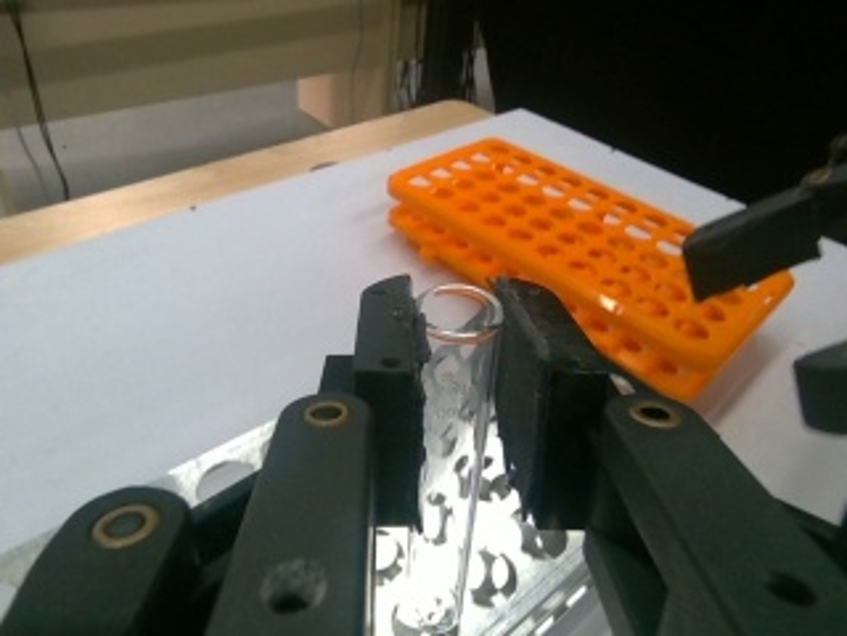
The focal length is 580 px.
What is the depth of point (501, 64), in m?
1.47
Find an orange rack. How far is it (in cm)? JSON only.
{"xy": [501, 215], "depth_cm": 37.4}
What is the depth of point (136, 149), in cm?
198.9
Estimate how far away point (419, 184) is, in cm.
40.7
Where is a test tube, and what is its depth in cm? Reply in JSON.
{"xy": [443, 579], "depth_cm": 10.8}
